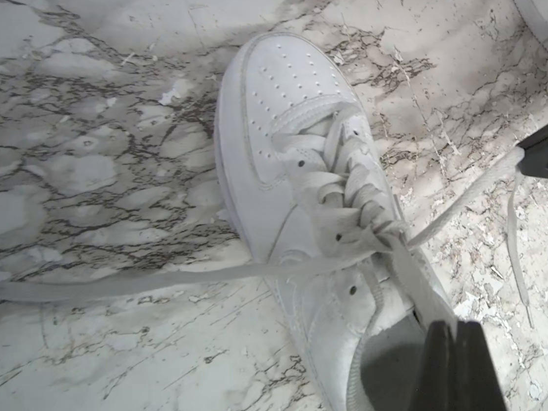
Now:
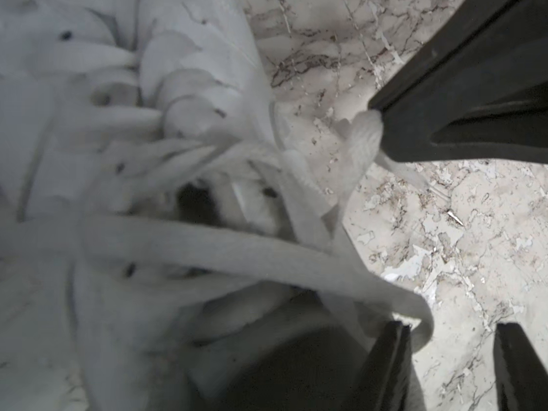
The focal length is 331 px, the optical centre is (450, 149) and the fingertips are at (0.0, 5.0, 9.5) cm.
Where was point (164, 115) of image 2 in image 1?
[360, 213]
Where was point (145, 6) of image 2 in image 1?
[345, 150]
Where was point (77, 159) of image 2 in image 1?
[308, 230]
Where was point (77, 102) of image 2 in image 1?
[310, 202]
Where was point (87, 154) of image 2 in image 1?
[315, 228]
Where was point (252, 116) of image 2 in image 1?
[392, 206]
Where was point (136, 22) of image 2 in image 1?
[337, 156]
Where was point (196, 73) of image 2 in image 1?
[370, 186]
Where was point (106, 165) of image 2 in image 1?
[329, 234]
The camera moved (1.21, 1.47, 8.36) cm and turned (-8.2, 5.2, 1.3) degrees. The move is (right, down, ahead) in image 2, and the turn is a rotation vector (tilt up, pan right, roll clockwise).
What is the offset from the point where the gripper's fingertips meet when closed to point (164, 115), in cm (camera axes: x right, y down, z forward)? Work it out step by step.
In image 1: (360, 213)
Lens distortion: small
Without the rotation = (360, 213) rotated by (8.2, -5.2, -1.3) degrees = (330, 168)
Shift in x = 330 − 164 = 166 px
Pixels from centre = 330 − 450 = -120 px
Depth = (focal length × move right − pixels from centre × move ahead) / shift = (331 × 1.21 − (-120) × 8.36) / 166 = (400.51 − (-1003.2)) / 166 = 1403.71 / 166 = 8.5 cm
Right of the camera = (x − centre x) × depth / focal length = (164 − 450) × 8.5 / 331 = -7.3 cm
Down from the camera = (y − centre y) × depth / focal length = (115 − 149) × 8.5 / 331 = -0.9 cm
Offset = (right, down, depth) − fingertips = (-7.3, -0.9, 8.5) − (0.0, 5.0, 9.5) = (-7.3, -5.9, -1.0) cm
Would closing now pinch that exact spot? no
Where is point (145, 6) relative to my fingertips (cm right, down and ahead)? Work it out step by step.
In image 1: (345, 150)
Lens distortion: small
Without the rotation = (345, 150) rotated by (8.2, -5.2, -1.3) degrees = (309, 104)
Shift in x = 309 − 145 = 164 px
Pixels from centre = 309 − 450 = -141 px
Depth = (focal length × move right − pixels from centre × move ahead) / shift = (331 × 1.21 − (-141) × 8.36) / 164 = (400.51 − (-1178.76)) / 164 = 1579.27 / 164 = 9.6 cm
Right of the camera ≈ -8.9 cm
Down from the camera ≈ -3.9 cm
Offset = (right, down, depth) − fingertips = (-8.9, -3.9, 9.6) − (0.0, 5.0, 9.5) = (-8.9, -8.9, 0.1) cm
Would closing now pinch that exact spot? no
